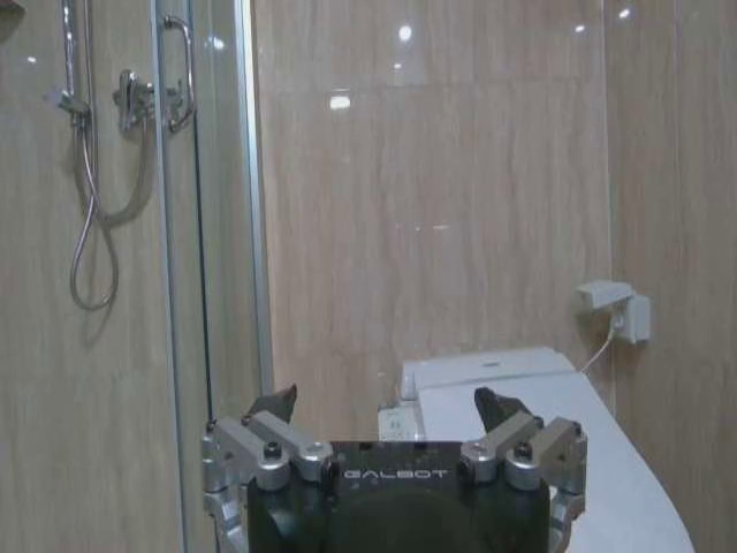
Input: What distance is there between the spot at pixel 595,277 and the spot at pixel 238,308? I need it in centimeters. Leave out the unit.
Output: 104.4
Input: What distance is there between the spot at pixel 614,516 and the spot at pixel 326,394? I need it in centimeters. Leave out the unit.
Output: 70.4
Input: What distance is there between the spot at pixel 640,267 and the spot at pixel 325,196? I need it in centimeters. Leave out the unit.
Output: 90.6
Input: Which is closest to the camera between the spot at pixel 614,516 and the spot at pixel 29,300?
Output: spot at pixel 614,516
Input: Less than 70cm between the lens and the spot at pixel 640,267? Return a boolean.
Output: false
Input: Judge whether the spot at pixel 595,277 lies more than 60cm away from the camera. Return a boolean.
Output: true
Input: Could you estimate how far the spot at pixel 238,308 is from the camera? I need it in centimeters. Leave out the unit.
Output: 94.0
